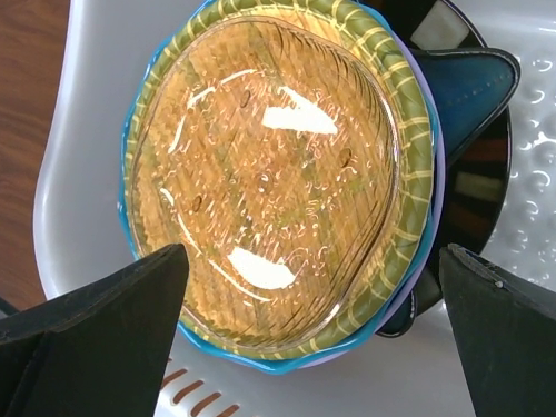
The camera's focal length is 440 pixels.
more remote of point (89, 180) and point (422, 130): point (89, 180)
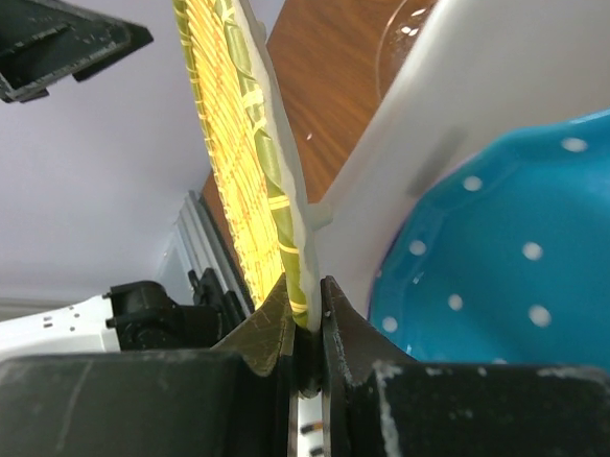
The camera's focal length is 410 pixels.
more remote of point (231, 4) and point (171, 40): point (171, 40)
